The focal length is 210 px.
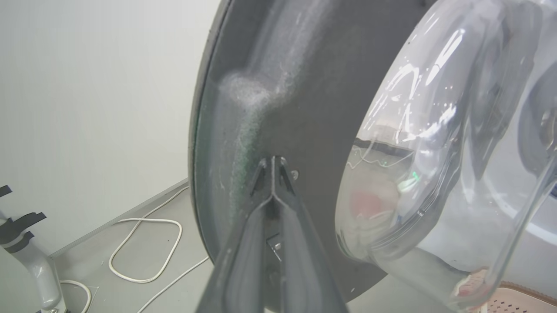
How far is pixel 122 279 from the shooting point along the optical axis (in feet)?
2.204

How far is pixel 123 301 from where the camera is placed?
605 millimetres

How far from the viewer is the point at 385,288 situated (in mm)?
553

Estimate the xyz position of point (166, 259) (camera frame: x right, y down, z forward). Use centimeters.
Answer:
(-37.6, 37.6, 72.6)

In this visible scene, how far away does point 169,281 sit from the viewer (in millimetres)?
657

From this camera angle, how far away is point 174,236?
81.2cm

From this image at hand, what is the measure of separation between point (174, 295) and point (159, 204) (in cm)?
46.2

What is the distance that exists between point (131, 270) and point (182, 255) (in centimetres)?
16.8

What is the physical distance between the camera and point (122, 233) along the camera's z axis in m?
0.845

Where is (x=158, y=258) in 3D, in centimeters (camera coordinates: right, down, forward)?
(-41.1, 37.5, 73.6)

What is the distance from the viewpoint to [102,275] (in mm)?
686

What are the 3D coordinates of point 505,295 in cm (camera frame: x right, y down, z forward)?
(45.5, 28.7, 38.6)

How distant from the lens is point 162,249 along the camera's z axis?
30.07 inches

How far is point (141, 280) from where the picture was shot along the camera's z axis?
2.178ft

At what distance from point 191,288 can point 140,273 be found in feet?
0.653
